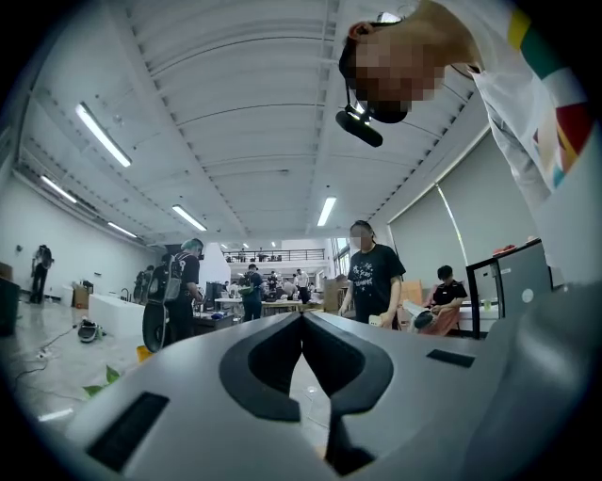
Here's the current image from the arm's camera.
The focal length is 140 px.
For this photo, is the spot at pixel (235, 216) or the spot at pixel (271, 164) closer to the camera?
The spot at pixel (271, 164).

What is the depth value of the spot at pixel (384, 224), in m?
Roughly 3.39 m.

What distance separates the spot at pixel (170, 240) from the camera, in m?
Roughly 4.02 m.

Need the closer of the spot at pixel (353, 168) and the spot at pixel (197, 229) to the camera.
The spot at pixel (353, 168).

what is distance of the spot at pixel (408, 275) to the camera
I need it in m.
Roughly 2.87 m.

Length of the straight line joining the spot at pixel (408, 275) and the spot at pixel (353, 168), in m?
Roughly 2.72 m.

